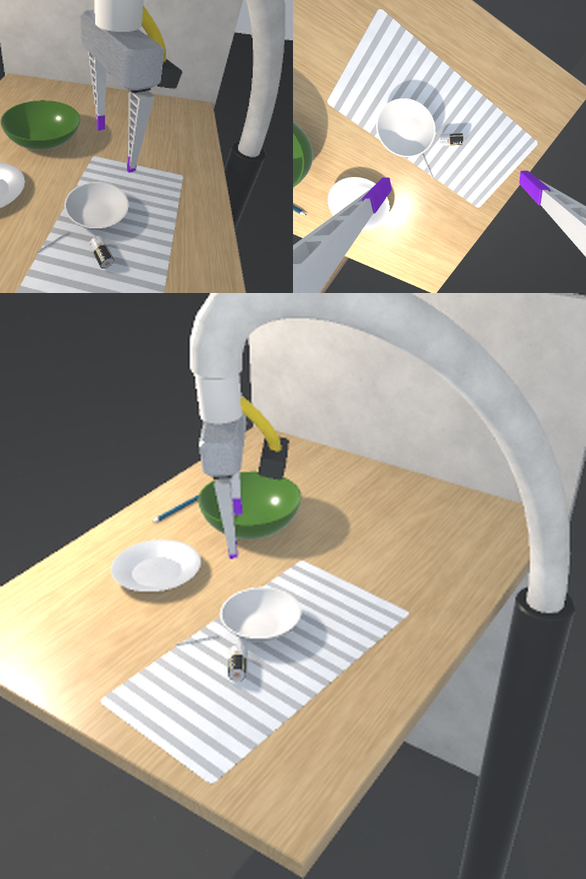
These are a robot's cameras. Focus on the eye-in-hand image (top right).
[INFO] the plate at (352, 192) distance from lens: 38.3 cm.
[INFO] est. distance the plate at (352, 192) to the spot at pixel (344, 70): 28.3 cm.
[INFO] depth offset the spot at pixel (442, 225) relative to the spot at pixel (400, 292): -114.9 cm.
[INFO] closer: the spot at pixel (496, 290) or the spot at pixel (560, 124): The spot at pixel (560, 124).
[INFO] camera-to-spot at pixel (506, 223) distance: 125.7 cm.
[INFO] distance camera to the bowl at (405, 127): 33.3 cm.
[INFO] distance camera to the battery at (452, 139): 30.7 cm.
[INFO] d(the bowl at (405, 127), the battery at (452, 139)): 11.0 cm.
